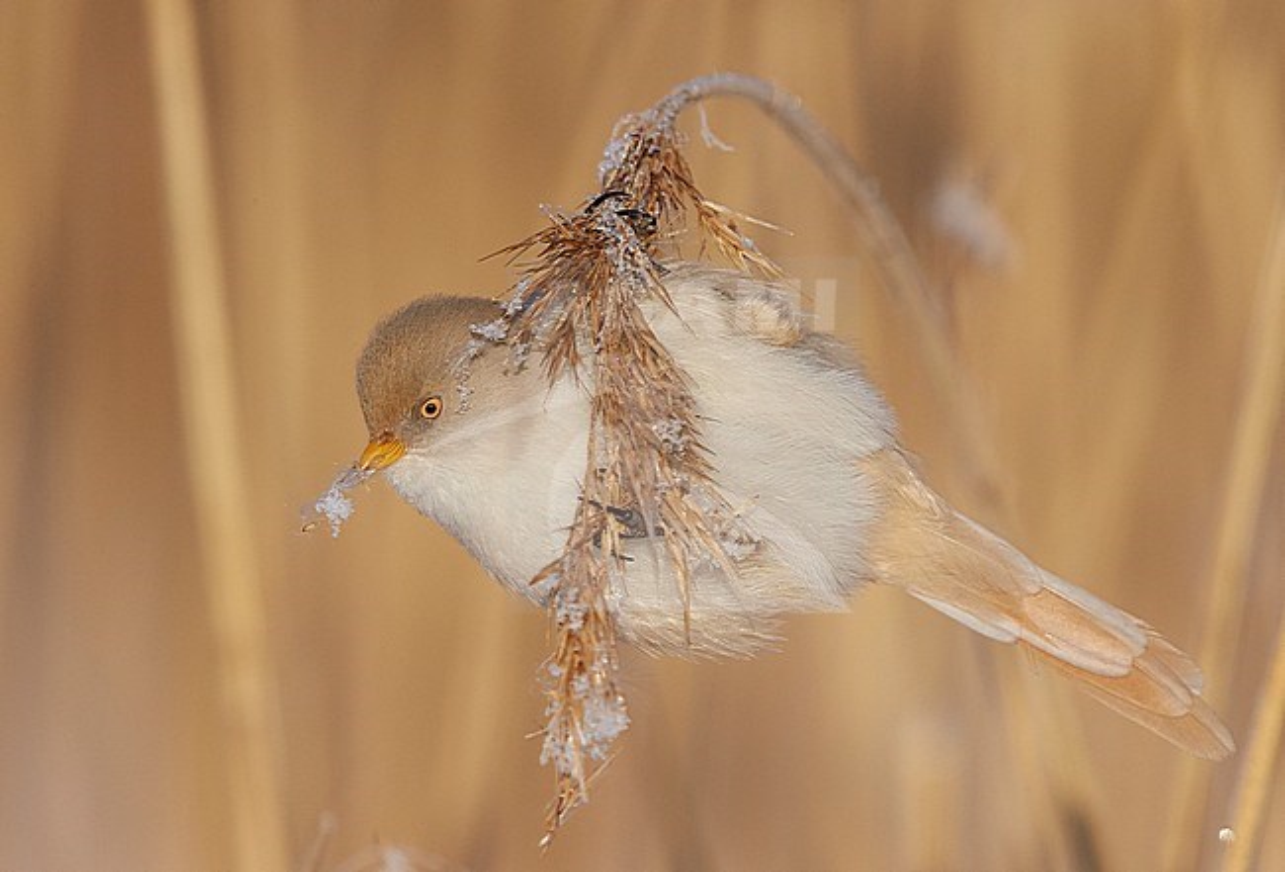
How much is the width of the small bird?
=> The small bird measures 5.4 cm across.
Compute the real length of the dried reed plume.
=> End to end, the dried reed plume spans about 9.5 cm.
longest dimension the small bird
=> At full length, the small bird measures close to 14.0 cm.
